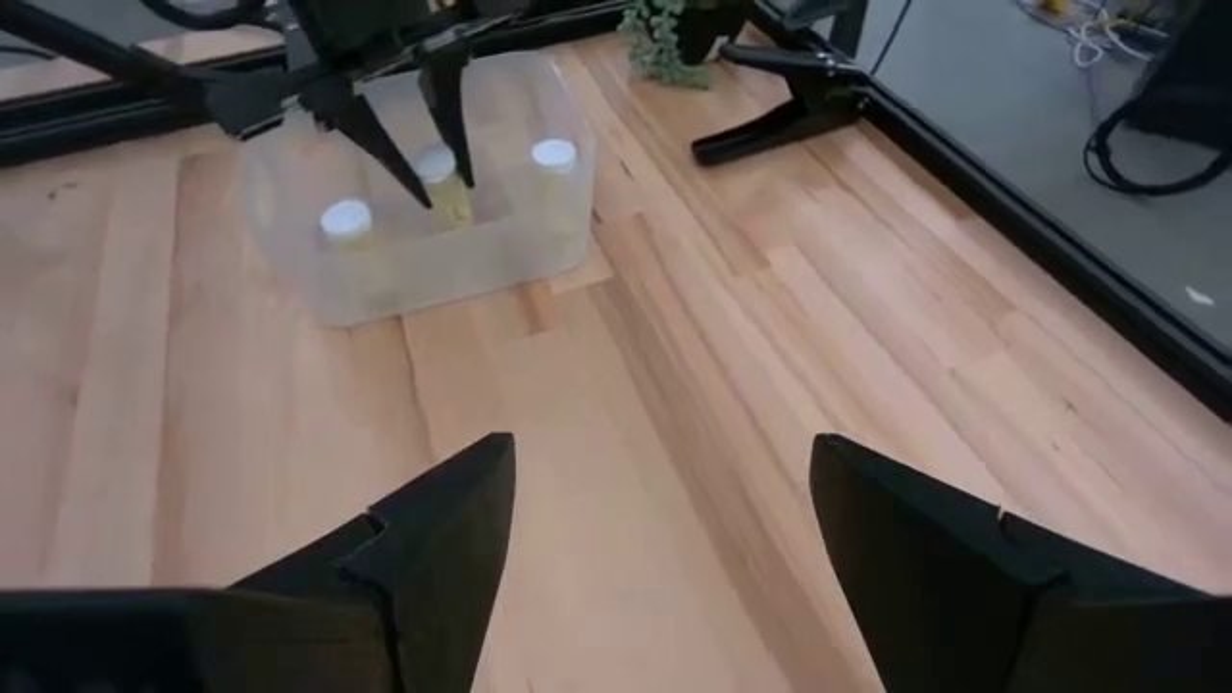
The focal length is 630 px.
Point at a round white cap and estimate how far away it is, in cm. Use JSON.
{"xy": [349, 218], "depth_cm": 34.4}
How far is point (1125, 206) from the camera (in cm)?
168.3
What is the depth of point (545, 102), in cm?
44.1
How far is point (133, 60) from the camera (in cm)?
48.4
